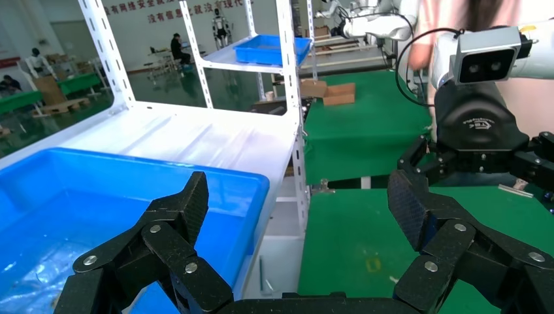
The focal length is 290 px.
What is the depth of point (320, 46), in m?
3.286
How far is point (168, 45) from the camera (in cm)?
542.1
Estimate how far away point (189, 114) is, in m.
0.743
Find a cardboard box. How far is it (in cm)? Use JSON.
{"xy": [341, 93], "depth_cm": 165.8}
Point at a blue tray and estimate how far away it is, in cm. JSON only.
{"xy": [78, 194], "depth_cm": 44.7}
